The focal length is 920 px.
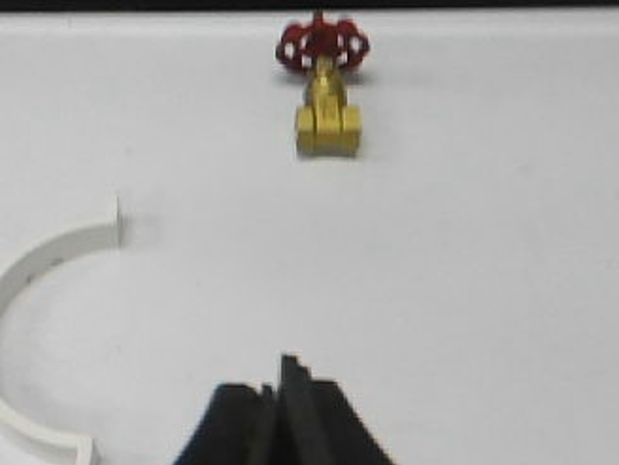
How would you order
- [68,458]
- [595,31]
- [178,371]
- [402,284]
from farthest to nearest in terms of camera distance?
[595,31] → [402,284] → [178,371] → [68,458]

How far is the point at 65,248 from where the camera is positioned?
0.439m

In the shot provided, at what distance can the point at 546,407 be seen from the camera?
40.5 cm

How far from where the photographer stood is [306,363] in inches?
16.32

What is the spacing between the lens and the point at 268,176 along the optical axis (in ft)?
1.576

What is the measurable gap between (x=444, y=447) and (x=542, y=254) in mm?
116

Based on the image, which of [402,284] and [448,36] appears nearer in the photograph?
[402,284]

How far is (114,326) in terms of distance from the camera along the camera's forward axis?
1.386ft

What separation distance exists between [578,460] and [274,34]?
0.295 meters

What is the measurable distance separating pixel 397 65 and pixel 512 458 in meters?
0.241

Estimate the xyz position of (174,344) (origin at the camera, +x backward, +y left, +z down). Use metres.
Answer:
(-0.417, 0.061, 0.051)

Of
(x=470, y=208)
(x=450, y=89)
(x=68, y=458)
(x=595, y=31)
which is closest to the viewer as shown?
(x=68, y=458)

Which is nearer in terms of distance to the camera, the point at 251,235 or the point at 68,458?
the point at 68,458

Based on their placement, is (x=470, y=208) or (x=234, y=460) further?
(x=470, y=208)

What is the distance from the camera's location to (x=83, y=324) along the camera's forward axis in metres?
0.423

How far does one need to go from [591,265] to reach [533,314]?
0.043 meters

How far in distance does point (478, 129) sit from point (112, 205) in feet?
0.656

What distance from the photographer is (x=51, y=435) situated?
37.1 cm

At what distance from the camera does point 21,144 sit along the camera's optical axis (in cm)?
48.7

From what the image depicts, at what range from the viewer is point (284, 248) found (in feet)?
1.484

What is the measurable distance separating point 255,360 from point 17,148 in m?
0.180

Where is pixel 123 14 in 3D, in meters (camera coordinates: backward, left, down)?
(-0.555, 0.112, -0.131)

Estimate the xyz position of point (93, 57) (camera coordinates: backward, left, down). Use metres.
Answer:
(-0.530, 0.125, -0.101)
